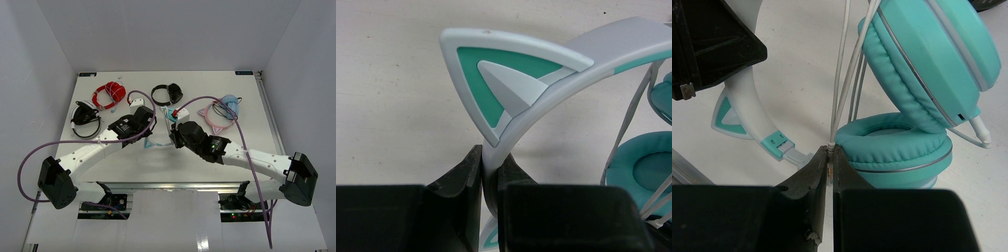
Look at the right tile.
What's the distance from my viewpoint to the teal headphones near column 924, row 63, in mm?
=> About 105mm from the camera.
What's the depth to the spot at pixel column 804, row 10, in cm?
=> It's about 35.7cm away.
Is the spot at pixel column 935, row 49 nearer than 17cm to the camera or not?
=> yes
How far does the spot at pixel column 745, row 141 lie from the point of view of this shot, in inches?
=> Approximately 13.0in.
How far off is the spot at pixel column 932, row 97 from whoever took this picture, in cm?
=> It's about 11.2cm away.
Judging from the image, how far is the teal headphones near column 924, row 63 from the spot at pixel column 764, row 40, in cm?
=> That's roughly 32.9cm.
